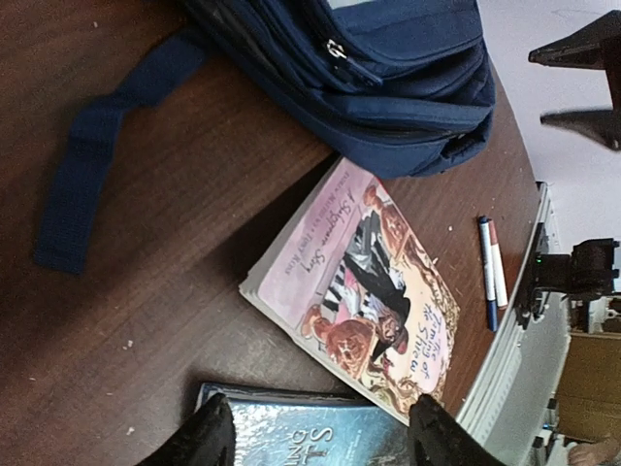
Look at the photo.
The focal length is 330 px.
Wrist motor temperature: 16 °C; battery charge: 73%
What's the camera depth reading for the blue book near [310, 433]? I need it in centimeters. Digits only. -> 17.2
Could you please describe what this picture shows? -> A dark wooden surface holds a navy blue bag with a strap, a pink and cream illustrated book, a partly visible blue book and two pens or markers, with dark gripper fingers at the edges of the view.
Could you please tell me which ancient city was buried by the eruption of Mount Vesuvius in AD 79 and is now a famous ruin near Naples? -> The city was Pompeii.
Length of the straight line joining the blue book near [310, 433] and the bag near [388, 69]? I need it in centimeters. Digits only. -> 22.0
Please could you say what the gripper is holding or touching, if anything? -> Nothing that can be clearly seen.
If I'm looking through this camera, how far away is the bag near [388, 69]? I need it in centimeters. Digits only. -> 17.2
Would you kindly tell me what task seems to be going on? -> The robot seems to be handling or tidying items such as books and a bag on a table.
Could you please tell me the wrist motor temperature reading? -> 16 °C
